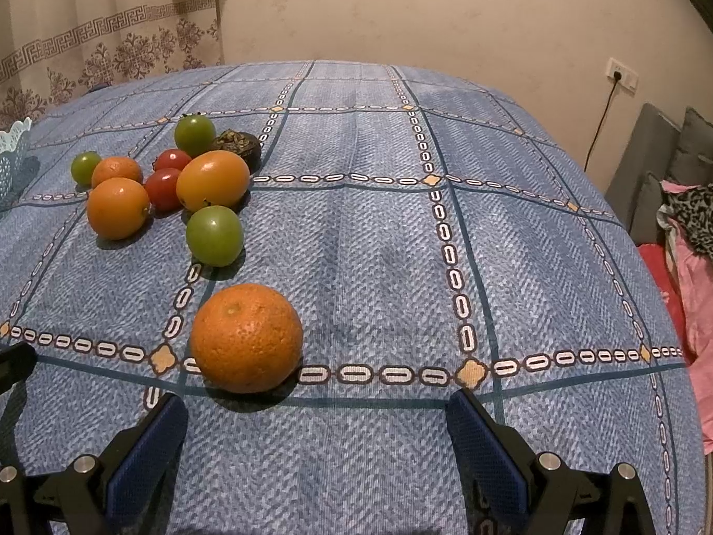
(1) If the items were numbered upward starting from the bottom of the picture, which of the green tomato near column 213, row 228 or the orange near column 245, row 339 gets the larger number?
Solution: The green tomato.
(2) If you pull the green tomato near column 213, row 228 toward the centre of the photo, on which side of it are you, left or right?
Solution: Right.
